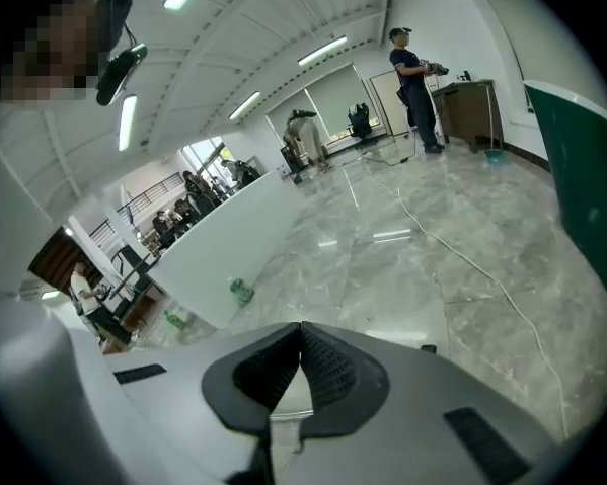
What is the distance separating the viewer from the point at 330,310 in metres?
0.636

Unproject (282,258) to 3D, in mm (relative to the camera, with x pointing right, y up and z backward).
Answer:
(-164, -126, -1172)

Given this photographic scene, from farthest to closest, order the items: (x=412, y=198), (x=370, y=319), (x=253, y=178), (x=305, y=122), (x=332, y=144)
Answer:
1. (x=332, y=144)
2. (x=253, y=178)
3. (x=305, y=122)
4. (x=412, y=198)
5. (x=370, y=319)

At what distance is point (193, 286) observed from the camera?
73.1 centimetres

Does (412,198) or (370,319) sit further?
(412,198)

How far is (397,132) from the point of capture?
134.60 inches

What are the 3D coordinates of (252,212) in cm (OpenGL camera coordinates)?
(-40.7, 24.7, -118.9)

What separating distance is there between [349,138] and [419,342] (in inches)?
223.30

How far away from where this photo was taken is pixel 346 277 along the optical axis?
29.15 inches

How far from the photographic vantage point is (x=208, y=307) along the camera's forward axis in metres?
0.782

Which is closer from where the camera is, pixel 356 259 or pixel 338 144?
pixel 356 259

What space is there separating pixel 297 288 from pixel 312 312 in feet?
0.651

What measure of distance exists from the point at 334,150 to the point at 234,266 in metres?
5.398

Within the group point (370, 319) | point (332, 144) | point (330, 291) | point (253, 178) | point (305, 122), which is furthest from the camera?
point (332, 144)

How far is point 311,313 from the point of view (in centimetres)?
67.0

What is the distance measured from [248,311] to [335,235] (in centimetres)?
77.1

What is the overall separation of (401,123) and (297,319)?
5.248 meters

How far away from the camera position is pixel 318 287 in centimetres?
77.9

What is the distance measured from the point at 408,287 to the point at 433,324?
0.180m

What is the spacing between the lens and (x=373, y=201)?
119.2 cm

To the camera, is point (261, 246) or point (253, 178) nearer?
point (261, 246)

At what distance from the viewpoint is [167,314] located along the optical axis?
97.0cm

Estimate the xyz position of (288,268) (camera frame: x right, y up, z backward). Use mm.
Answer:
(-103, -180, -1031)
